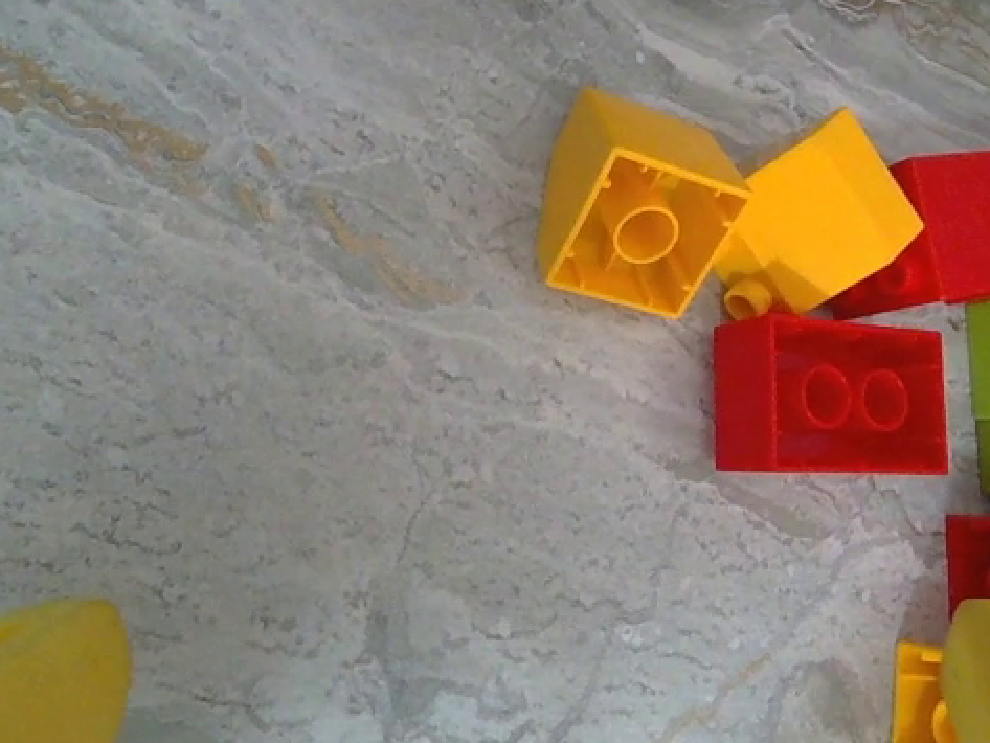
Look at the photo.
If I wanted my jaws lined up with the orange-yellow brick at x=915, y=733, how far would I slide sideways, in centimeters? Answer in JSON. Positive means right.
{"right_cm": 8.9}
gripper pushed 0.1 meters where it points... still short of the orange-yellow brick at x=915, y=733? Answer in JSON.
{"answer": false}
